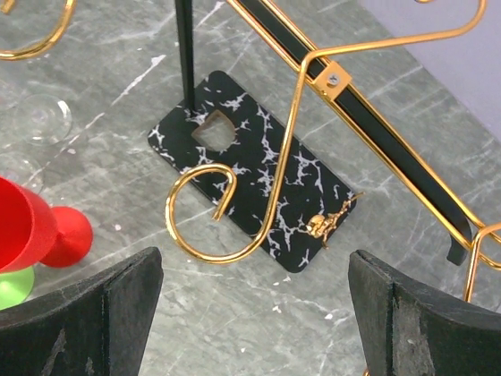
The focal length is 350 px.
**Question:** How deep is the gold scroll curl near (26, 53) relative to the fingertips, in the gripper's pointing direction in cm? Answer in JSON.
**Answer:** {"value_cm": 9.3}

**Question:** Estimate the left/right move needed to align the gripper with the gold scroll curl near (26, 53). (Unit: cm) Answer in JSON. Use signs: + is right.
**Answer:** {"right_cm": -12.1}

